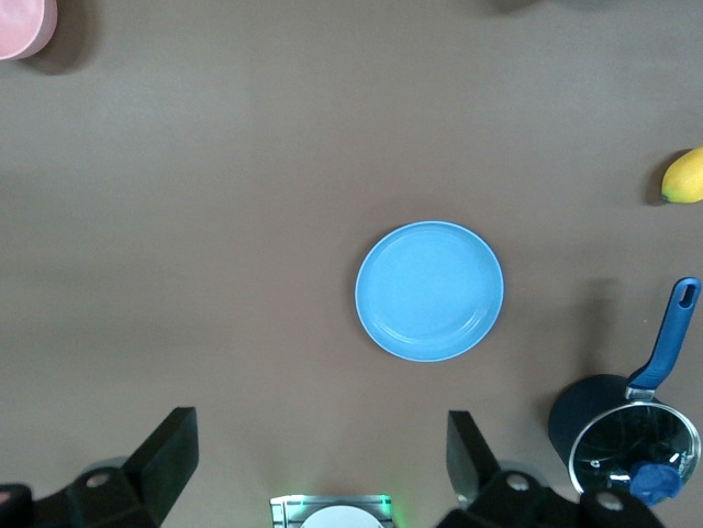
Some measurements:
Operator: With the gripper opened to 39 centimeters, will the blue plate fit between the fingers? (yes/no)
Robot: Yes.
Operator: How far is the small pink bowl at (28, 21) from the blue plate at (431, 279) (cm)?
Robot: 59.2 centimeters.
